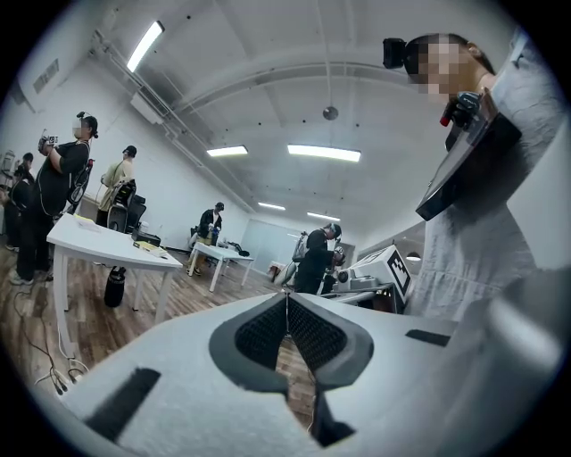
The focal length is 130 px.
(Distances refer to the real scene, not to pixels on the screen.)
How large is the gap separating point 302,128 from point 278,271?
464.7 centimetres

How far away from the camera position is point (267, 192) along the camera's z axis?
6139 mm

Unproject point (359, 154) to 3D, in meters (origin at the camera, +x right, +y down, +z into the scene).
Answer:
(1.114, -1.097, 1.739)

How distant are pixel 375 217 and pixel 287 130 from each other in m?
3.953

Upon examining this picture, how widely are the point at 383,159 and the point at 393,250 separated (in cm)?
347.0

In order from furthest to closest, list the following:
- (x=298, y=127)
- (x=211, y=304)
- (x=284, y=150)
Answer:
(x=284, y=150) → (x=298, y=127) → (x=211, y=304)

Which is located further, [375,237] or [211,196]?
[211,196]

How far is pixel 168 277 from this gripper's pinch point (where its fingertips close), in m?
1.142

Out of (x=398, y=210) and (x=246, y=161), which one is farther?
(x=246, y=161)

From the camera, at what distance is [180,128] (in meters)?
2.396

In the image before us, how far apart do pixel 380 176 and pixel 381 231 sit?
1575 millimetres

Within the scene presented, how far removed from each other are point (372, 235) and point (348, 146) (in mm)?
3023

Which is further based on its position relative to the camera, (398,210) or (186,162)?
(186,162)

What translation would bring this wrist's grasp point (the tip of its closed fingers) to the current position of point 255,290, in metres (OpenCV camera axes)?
(-0.761, 1.565, 3.131)

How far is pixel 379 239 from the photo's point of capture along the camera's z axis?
135.37 inches

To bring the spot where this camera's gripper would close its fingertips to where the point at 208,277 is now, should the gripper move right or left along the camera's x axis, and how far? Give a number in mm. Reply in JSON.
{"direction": "left", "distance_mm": 1836}

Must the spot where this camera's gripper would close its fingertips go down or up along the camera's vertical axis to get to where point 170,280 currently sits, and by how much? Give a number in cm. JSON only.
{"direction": "down", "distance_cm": 34.8}

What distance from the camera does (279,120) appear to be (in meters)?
2.383

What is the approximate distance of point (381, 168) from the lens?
273.1cm

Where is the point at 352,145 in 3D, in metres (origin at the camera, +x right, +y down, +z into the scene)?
(1.461, -1.782, 2.464)

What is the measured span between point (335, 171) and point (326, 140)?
108.3cm

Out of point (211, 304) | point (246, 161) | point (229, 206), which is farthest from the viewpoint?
point (229, 206)

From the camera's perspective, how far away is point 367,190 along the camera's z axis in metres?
3.741

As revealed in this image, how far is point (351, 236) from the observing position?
17.435 ft

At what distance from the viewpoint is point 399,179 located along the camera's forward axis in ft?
8.760

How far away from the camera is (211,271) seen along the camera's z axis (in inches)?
130.54

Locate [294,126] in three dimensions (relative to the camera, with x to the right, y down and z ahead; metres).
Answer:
(0.210, -2.161, 2.476)
